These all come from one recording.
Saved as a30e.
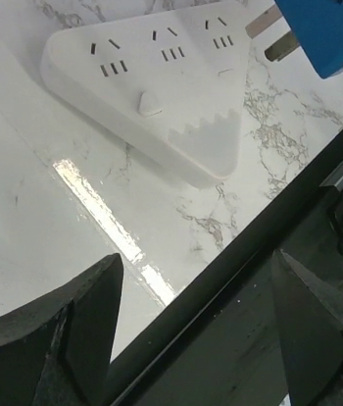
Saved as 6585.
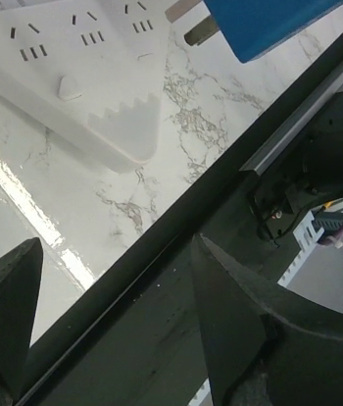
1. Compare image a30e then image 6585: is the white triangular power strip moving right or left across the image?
left
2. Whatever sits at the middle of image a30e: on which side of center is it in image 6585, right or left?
left
